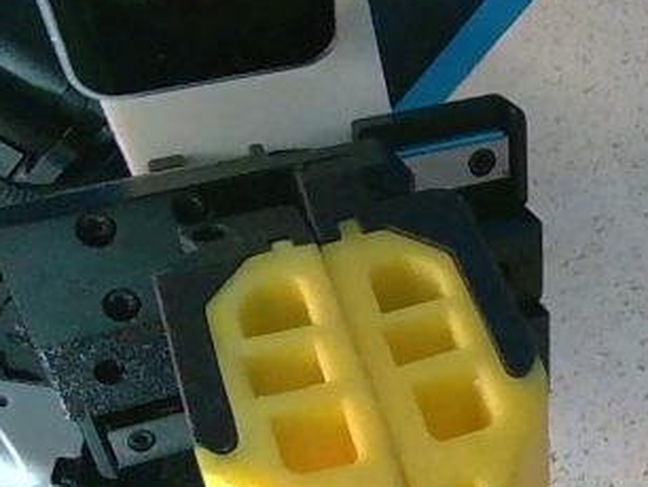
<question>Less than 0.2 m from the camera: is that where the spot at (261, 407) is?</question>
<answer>yes</answer>
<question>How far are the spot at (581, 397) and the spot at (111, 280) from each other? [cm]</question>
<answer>27.4 cm</answer>
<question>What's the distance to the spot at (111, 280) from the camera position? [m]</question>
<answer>0.151 m</answer>
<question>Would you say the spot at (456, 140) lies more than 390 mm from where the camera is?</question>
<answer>no</answer>
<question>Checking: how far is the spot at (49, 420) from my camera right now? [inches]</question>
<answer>14.5 in</answer>
